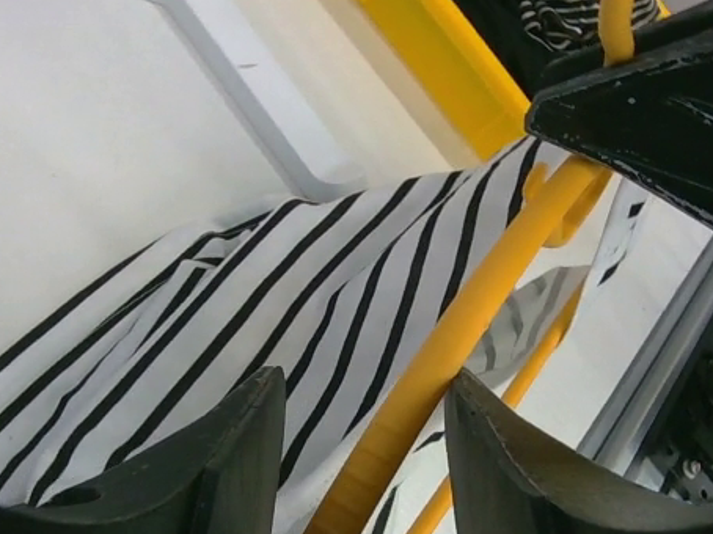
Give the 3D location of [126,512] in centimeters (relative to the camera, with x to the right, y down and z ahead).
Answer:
(-2.5, 2.6, 6.4)

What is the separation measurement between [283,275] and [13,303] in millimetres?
122

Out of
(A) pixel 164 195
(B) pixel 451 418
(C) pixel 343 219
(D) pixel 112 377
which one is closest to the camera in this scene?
(B) pixel 451 418

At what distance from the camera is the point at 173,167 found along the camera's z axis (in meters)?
0.336

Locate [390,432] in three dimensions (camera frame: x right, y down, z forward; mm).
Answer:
(7, 36, 130)

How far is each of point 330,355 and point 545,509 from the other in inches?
8.22

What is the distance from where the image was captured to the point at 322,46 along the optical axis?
0.420 m

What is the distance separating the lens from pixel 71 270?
0.957 feet

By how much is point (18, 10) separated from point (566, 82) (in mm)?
296

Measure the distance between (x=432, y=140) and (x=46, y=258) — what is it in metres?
0.263

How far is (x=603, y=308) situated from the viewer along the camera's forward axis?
1.505 feet

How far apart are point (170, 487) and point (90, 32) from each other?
1.090 ft

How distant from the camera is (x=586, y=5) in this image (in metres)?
0.470

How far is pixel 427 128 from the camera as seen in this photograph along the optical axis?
1.440 feet

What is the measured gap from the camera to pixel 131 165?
0.325 m

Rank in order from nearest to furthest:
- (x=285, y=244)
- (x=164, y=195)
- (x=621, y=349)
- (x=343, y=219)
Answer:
1. (x=285, y=244)
2. (x=343, y=219)
3. (x=164, y=195)
4. (x=621, y=349)

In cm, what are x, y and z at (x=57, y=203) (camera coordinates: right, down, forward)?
(-14.6, -3.1, 30.0)

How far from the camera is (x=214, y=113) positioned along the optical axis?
0.361 m

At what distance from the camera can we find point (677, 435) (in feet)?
1.414

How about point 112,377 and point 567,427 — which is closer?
point 112,377

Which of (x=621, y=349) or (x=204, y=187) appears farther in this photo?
(x=621, y=349)

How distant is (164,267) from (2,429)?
103mm

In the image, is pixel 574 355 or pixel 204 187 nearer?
pixel 204 187
